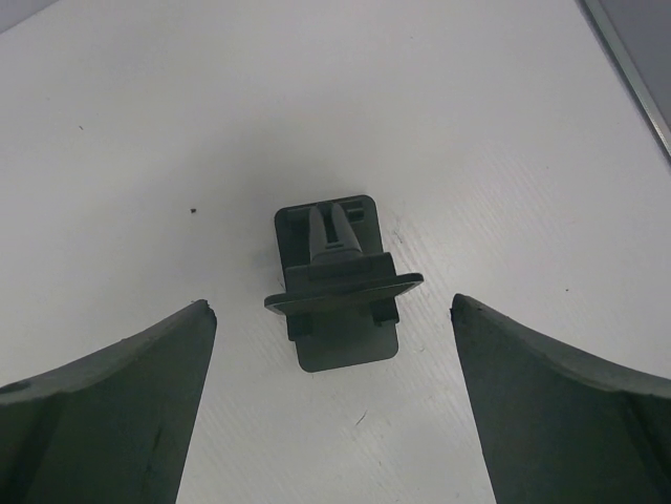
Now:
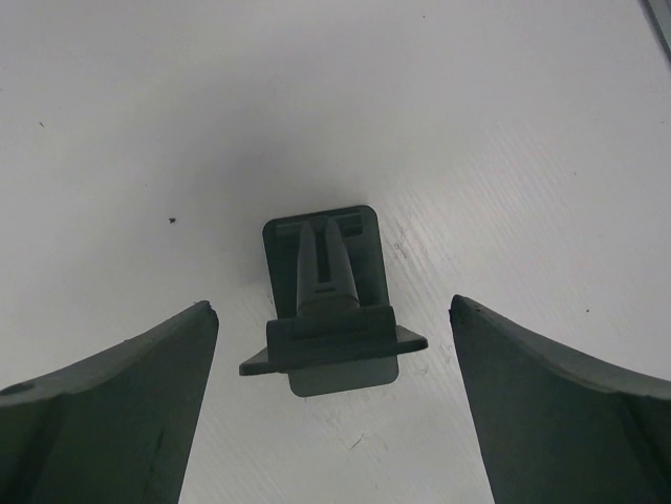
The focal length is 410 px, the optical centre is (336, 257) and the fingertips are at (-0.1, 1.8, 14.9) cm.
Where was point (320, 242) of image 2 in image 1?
[326, 219]
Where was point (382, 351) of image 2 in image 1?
[383, 281]
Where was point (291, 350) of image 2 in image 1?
[307, 286]
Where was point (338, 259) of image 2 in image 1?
[343, 227]
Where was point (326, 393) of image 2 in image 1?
[332, 368]
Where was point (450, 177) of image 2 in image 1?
[441, 178]
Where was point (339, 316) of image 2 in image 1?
[347, 261]
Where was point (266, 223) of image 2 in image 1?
[277, 211]
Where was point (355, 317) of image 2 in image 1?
[361, 262]
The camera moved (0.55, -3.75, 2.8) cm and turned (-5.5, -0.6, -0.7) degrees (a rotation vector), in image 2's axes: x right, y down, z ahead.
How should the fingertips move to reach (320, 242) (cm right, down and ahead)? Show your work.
Same point in image 1: (326, 219)
Lens distortion: small
With the camera's turn undone = (326, 219) rotated by (5.5, 0.6, 0.7) degrees = (331, 179)
Disparity in y = 179 − 242 = -63 px
Pixels from centre = 179 − 257 = -78 px
Depth = (focal length × move down − pixels from centre × move ahead) ÷ disparity = (410 × (-3.75) − (-78) × 2.8) ÷ (-63) = (-1537.5 − (-218.4)) ÷ (-63) = -1319.1 ÷ (-63) = 20.9 cm
Right of the camera = (x − centre x) × depth ÷ focal length = (320 − 336) × 20.9 ÷ 410 = -0.8 cm
Down from the camera = (y − centre y) × depth ÷ focal length = (242 − 257) × 20.9 ÷ 410 = -0.8 cm
Offset = (right, down, depth) − fingertips = (-0.8, -0.8, 20.9) − (-0.1, 1.8, 14.9) = (-0.7, -2.6, 6.0) cm
Between the fingers? no
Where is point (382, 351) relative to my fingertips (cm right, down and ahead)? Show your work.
Same point in image 1: (383, 281)
Lens distortion: small
With the camera's turn undone = (383, 281) rotated by (5.5, 0.6, 0.7) degrees = (387, 242)
Disparity in y = 242 − 351 = -109 px
Pixels from centre = 242 − 257 = -15 px
Depth = (focal length × move down − pixels from centre × move ahead) ÷ disparity = (410 × (-3.75) − (-15) × 2.8) ÷ (-109) = (-1537.5 − (-42)) ÷ (-109) = -1495.5 ÷ (-109) = 13.7 cm
Right of the camera = (x − centre x) × depth ÷ focal length = (382 − 336) × 13.7 ÷ 410 = 1.5 cm
Down from the camera = (y − centre y) × depth ÷ focal length = (351 − 257) × 13.7 ÷ 410 = 3.1 cm
Offset = (right, down, depth) − fingertips = (1.5, 3.1, 13.7) − (-0.1, 1.8, 14.9) = (1.6, 1.3, -1.2) cm
Between the fingers? yes
